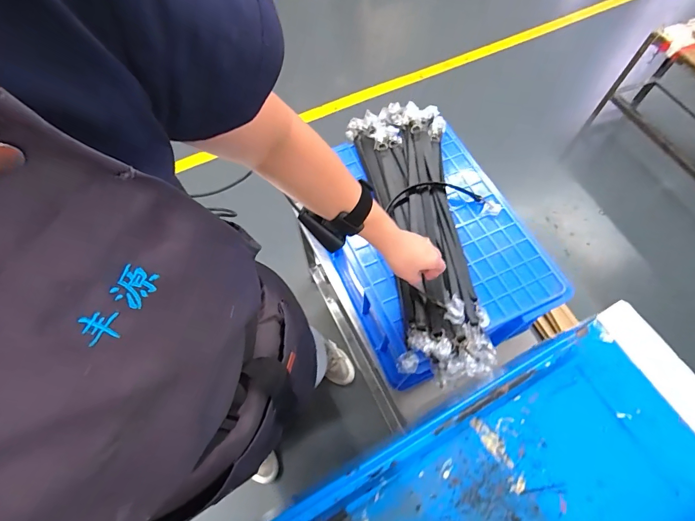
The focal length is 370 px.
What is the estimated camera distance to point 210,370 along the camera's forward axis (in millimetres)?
216

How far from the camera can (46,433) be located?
0.513 ft

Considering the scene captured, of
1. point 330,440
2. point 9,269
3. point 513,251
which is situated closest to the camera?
point 9,269

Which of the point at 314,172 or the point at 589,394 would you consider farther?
the point at 589,394

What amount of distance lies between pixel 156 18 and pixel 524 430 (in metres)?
0.474

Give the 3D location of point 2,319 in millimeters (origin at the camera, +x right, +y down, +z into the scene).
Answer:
(-126, 21, 134)

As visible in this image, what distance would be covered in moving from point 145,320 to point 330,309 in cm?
114.4

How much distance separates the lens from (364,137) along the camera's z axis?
0.824 m

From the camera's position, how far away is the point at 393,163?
2.579 ft

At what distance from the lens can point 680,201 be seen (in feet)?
5.652

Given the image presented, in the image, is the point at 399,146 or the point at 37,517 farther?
the point at 399,146

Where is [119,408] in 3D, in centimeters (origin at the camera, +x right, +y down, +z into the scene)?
(-10.8, 7.1, 17.5)

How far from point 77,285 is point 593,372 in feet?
1.673

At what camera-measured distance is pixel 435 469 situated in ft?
1.287

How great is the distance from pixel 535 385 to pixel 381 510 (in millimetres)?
221

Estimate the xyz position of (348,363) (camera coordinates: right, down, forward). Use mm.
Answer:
(3, 356, 1275)

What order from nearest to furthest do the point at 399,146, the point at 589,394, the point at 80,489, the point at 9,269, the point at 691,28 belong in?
the point at 9,269, the point at 80,489, the point at 589,394, the point at 399,146, the point at 691,28

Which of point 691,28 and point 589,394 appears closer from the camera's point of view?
point 589,394

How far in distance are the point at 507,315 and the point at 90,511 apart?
626 millimetres

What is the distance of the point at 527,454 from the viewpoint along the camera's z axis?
39.8 cm

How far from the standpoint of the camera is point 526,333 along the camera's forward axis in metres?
0.848

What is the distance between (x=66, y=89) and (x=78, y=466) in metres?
0.167

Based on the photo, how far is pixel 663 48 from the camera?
1.552m
